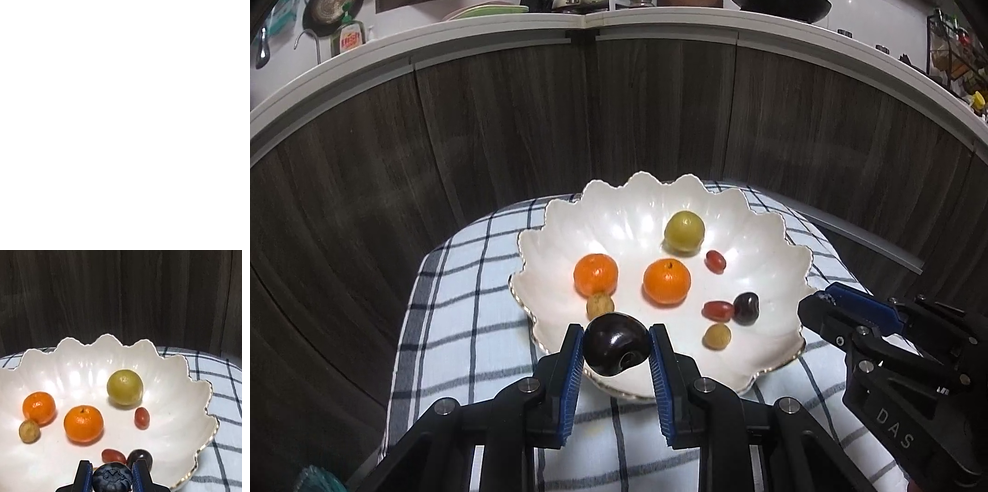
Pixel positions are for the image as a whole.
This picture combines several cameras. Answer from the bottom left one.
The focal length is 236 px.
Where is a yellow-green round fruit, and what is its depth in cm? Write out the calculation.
Location: (125, 387)
Edge pixels: (125, 369), (125, 408)
Span in pixels = 408 − 369 = 39 px
Physical span ≈ 5.1 cm
Distance = focal length × physical span / span in pixels = 236 × 5.1 / 39 = 30.9 cm
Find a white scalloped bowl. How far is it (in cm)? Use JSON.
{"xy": [200, 404], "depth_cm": 24.7}
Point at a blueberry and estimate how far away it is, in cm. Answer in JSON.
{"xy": [112, 481], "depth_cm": 11.1}
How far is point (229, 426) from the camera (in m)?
0.28
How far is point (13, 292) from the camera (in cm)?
52.2
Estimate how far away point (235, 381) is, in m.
0.35
